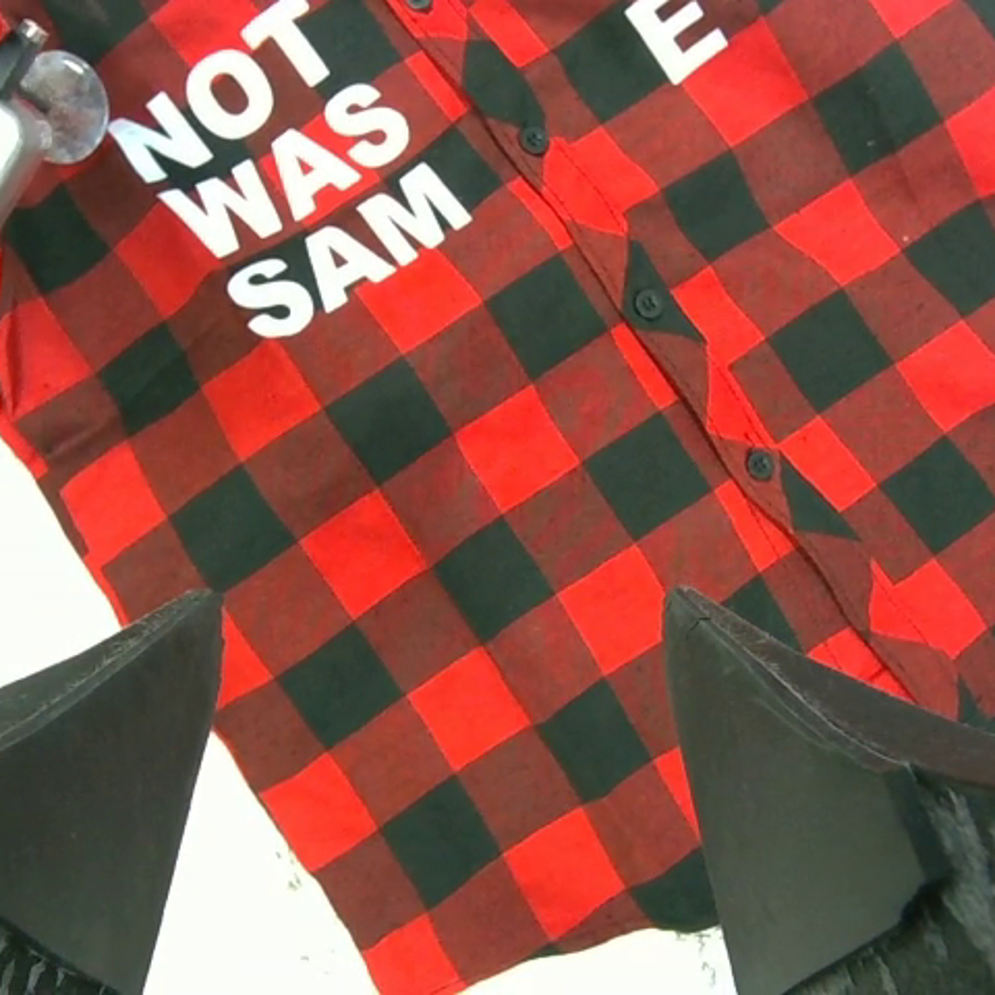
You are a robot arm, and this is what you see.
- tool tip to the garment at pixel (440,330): 0.200 meters
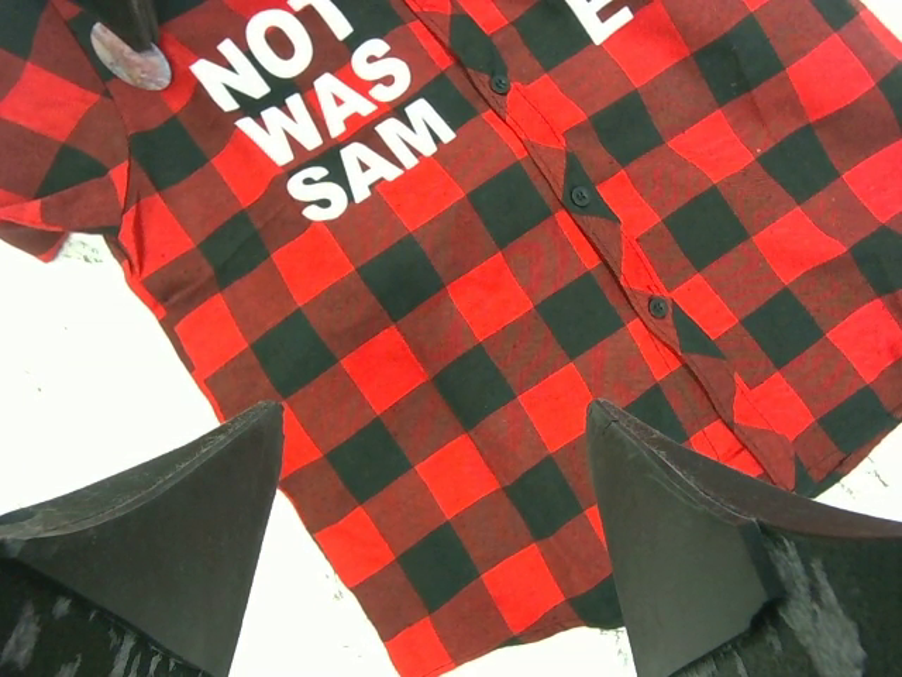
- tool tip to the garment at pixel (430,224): 0.195 meters
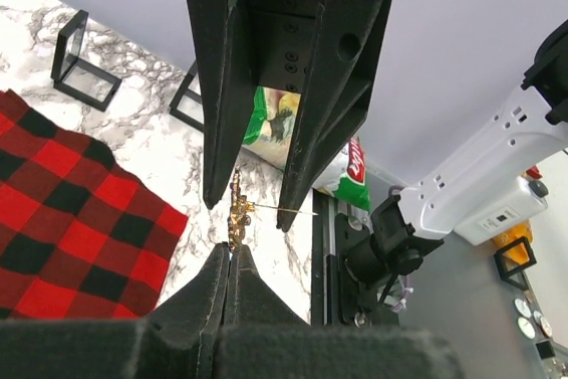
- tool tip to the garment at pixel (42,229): 0.309 meters
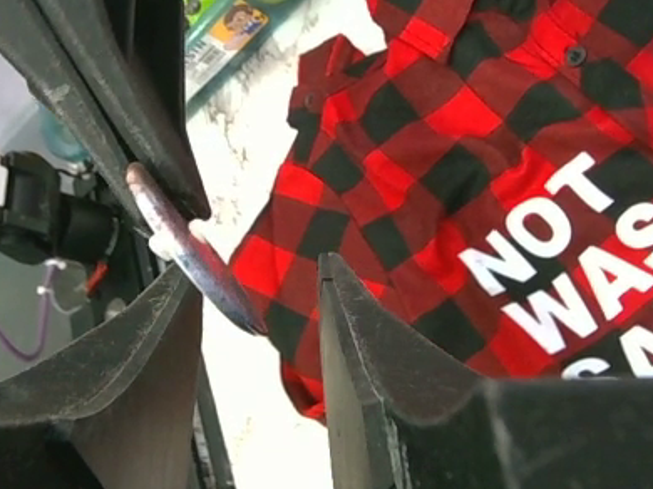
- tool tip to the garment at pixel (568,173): 0.290 meters
